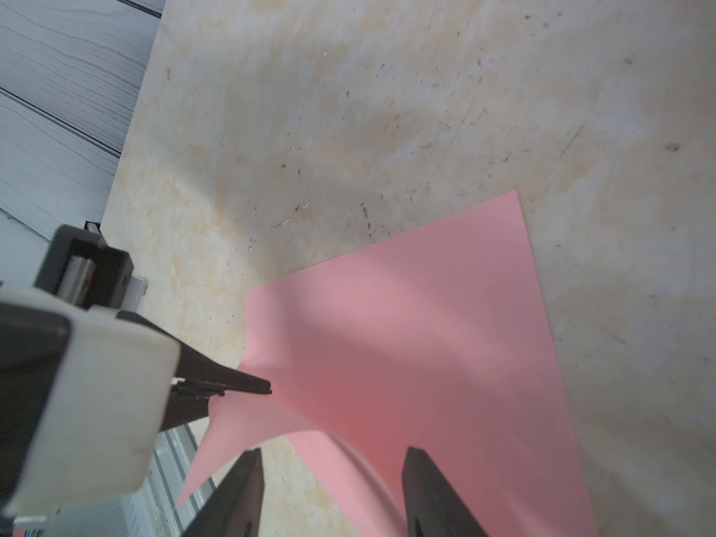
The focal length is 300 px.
Q: What's the distance between the spot at [289, 350] and the square paper near [422, 326]?
1) 4.5cm
2) 9.2cm
A: 2) 9.2cm
Q: How far is the spot at [393, 219] located from the spot at [278, 34]?
1) 20.5cm
2) 72.4cm
3) 10.9cm
4) 38.5cm
A: 1) 20.5cm
Q: Work out how far the square paper near [422, 326] is from the camera's viewpoint.
1) 8.9cm
2) 14.4cm
3) 37.7cm
4) 23.3cm
A: 2) 14.4cm
